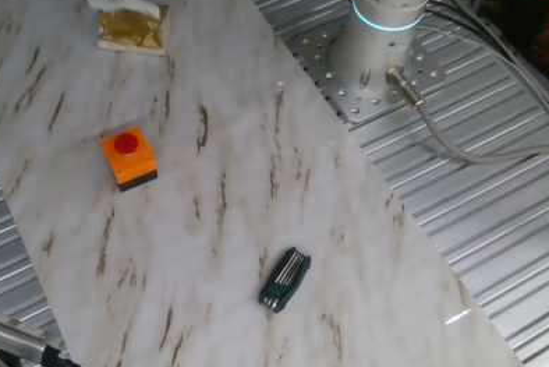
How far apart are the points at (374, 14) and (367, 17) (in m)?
0.017
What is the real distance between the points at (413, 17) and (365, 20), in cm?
7.8
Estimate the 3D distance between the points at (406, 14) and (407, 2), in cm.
3.0
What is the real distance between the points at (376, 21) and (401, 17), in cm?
4.1
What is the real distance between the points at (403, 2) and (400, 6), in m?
0.010
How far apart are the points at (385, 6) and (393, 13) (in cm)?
2.0
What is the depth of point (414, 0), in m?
1.038
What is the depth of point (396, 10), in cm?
105.1
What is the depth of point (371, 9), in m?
1.069
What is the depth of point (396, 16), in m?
1.063
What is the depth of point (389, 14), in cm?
106.1
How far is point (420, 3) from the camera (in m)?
1.054
